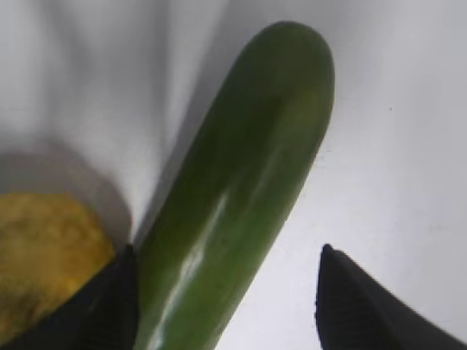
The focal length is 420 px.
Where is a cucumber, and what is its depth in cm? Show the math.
Location: (230, 217)
Endpoints: (166, 197), (269, 248)
Size in the image = √((269 - 166)² + (248 - 197)²) = 115 px
Physical size ≈ 4.4 cm
Distance = focal length · physical size / size in the image = 420 · 4.4 / 115 = 16.1 cm
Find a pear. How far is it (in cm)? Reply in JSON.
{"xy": [32, 251], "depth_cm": 13.8}
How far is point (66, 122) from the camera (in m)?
0.175
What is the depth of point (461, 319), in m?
0.210
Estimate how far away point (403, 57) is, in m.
0.169
